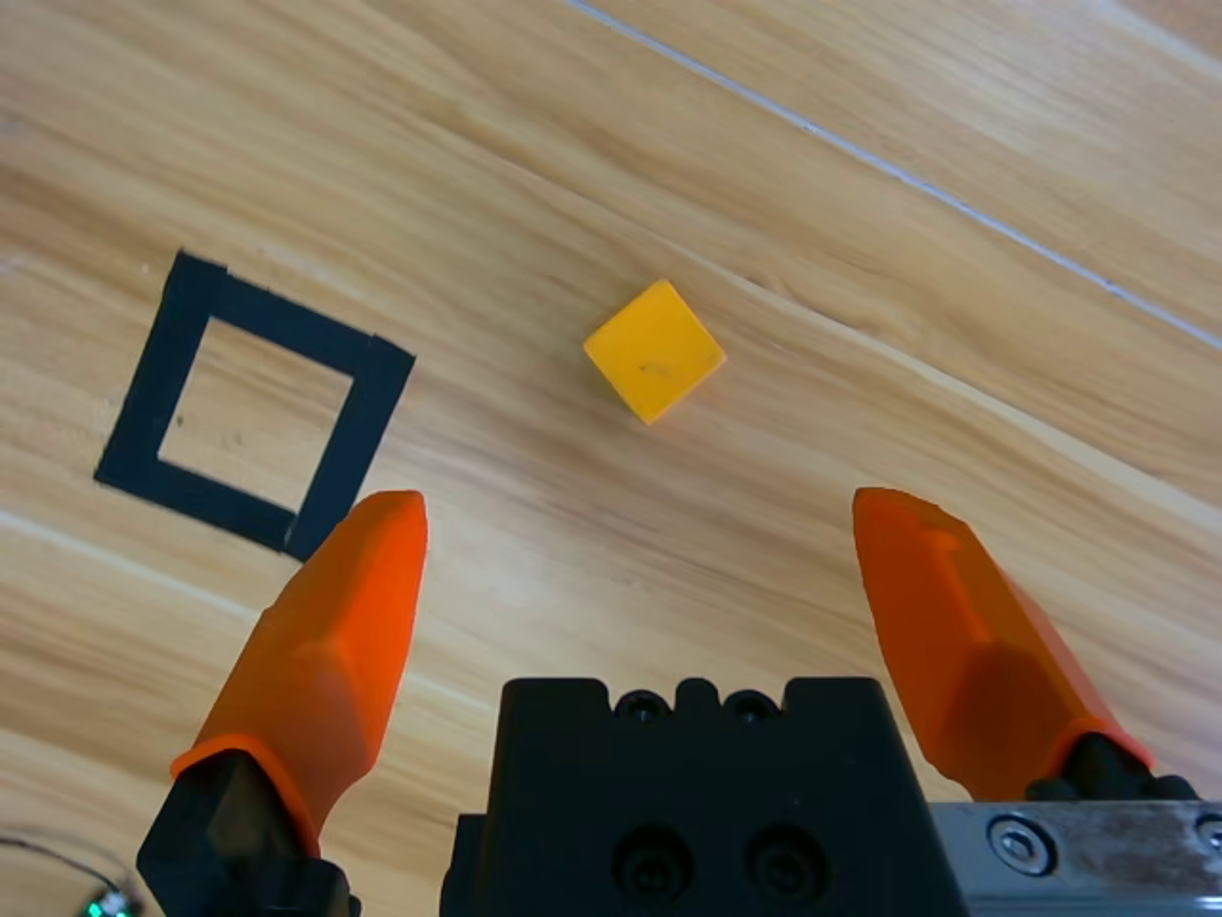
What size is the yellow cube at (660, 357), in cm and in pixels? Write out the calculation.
Actual size ≈ 4.0 cm
Edge pixels: (621, 310), (689, 392)
Size in the image = sqrt((689 - 621)^2 + (392 - 310)^2) = 107 px
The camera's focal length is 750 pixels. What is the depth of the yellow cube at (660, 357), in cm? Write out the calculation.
Depth = focal length * actual size / size in the image = 750 * 4.0 / 107 = 28.0 cm
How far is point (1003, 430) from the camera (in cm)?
33.5
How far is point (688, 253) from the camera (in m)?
0.313
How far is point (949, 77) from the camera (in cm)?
30.9
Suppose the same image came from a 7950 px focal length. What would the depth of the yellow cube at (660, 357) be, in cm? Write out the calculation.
Depth = focal length * actual size / size in the image = 7950 * 4.0 / 107 = 297.2 cm
